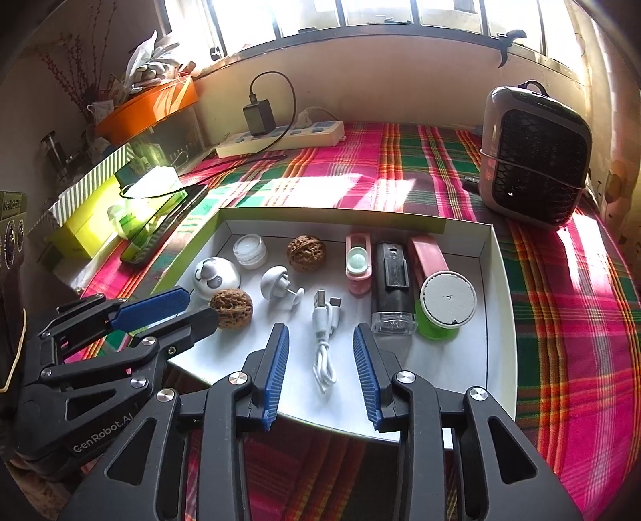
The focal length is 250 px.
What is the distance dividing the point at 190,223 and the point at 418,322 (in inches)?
11.20

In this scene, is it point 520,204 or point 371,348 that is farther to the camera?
point 520,204

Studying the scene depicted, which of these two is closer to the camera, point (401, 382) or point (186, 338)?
point (401, 382)

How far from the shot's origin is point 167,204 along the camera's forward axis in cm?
33.6

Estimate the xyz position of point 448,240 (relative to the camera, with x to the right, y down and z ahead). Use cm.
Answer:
(9.8, -2.1, 16.7)

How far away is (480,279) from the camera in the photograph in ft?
0.512

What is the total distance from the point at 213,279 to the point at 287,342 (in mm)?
89

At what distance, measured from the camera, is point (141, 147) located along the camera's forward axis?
390 millimetres

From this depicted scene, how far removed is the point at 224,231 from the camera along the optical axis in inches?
9.19

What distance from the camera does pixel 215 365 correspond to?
152 millimetres

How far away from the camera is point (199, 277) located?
17.5 cm

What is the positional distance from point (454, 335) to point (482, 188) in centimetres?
15.7

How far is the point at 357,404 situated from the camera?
12.3 cm

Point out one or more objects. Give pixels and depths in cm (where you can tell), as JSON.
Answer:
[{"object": "pink clip", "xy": [357, 262], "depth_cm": 16.2}, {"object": "small heater", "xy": [534, 158]}, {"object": "white shallow box", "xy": [496, 280], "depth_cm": 12.8}, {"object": "white USB cable", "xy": [326, 336]}]

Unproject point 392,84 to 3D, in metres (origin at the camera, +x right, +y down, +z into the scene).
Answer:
(0.140, -0.351, 0.357)

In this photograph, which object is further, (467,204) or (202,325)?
(467,204)

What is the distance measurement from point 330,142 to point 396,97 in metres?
0.183

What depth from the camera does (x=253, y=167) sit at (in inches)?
14.29
